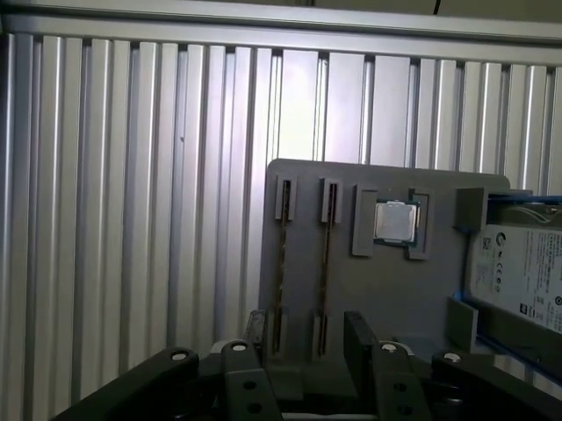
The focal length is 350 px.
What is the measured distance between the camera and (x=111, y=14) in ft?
0.948

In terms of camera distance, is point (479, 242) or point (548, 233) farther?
point (479, 242)

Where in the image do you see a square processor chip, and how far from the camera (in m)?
(396, 220), 0.282 m

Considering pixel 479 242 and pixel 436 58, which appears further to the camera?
pixel 436 58

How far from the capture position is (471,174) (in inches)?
11.46

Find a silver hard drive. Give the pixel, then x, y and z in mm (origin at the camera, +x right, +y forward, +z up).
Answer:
(527, 271), at (158, 221, -37)

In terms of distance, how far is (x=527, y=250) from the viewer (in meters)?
0.222

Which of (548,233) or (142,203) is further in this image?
(142,203)

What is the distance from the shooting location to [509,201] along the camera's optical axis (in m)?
0.242

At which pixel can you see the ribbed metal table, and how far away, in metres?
(132, 220), 0.292 metres

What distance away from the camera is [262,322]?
0.138m

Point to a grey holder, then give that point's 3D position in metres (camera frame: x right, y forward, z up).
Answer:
[387,297], at (0.090, 0.292, -0.071)

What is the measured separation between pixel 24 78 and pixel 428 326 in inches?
15.75

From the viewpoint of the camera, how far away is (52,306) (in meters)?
0.292

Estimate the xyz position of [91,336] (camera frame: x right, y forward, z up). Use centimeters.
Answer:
(-16.2, 29.4, -10.4)

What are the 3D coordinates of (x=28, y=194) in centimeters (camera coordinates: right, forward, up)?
(-21.3, 29.0, 1.7)

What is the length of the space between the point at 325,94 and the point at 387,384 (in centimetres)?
25.2

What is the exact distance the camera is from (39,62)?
0.289m

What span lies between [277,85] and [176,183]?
11.9 cm

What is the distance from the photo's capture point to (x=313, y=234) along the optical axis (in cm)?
28.9

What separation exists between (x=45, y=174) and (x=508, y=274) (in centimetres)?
36.8
